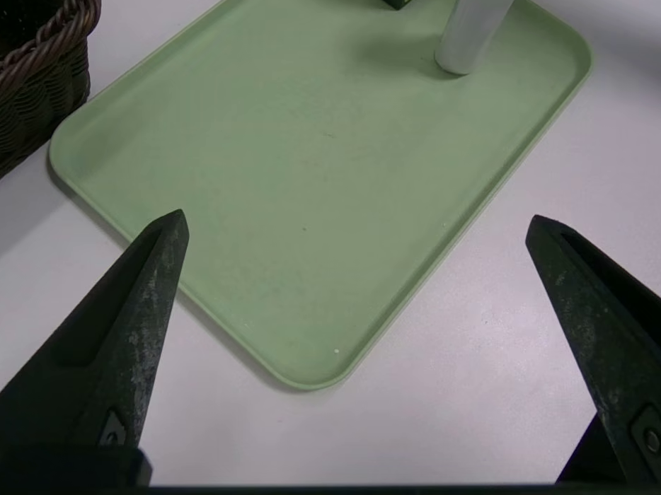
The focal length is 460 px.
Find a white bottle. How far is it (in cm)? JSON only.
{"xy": [458, 51], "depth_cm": 35.5}
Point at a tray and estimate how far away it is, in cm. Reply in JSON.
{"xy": [289, 126], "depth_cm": 35.1}
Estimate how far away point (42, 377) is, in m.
0.071
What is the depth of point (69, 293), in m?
0.301
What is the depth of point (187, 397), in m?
0.284
